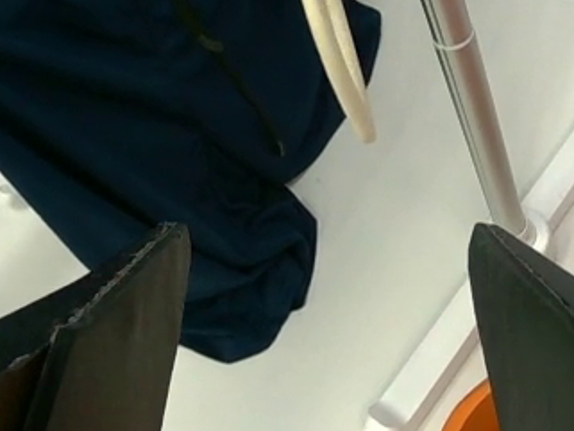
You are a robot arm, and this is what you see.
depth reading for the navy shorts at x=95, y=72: 430 millimeters.
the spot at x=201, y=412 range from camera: 598 millimeters.
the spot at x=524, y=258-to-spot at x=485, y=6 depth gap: 593 millimeters.
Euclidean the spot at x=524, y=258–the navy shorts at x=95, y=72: 362 millimeters.
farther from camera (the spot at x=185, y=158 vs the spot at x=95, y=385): The spot at x=185, y=158.
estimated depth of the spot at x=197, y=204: 539 millimeters.
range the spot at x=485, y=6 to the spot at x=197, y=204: 389 millimeters.
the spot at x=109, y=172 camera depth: 460 millimeters.
